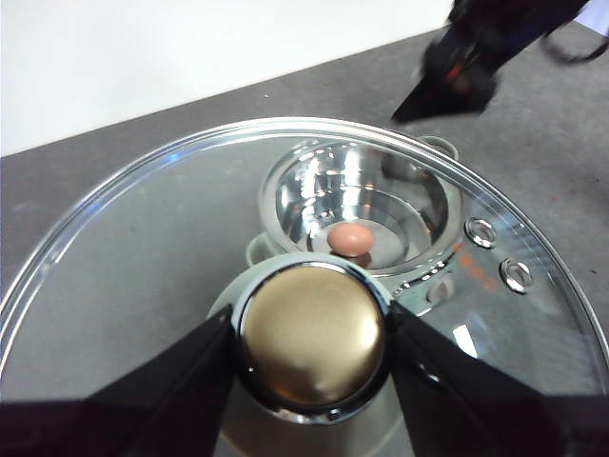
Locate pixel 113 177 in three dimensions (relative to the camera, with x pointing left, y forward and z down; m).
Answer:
(0.084, 0.184, -0.022)

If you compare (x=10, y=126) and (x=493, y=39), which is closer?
(x=493, y=39)

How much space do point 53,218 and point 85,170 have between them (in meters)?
0.107

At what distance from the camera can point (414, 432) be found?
103 mm

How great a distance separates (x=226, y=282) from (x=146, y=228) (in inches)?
6.32

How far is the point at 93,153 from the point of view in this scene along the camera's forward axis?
2.487 feet

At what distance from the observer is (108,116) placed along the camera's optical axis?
2.622ft

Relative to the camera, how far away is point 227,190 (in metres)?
0.660

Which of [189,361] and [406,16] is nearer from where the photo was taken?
[189,361]

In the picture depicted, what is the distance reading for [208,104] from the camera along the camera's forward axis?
0.843 meters

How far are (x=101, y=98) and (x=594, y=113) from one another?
0.874 metres

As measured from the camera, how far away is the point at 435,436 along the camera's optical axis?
91 mm

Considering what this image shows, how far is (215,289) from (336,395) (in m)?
0.486

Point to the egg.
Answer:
[352, 238]

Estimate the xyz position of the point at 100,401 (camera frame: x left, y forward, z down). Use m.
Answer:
(0.035, 0.072, 0.029)

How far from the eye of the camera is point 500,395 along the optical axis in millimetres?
78

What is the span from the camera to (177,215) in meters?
0.649

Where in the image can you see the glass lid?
(144, 248)

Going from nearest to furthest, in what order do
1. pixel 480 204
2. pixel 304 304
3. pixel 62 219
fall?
pixel 304 304 → pixel 62 219 → pixel 480 204
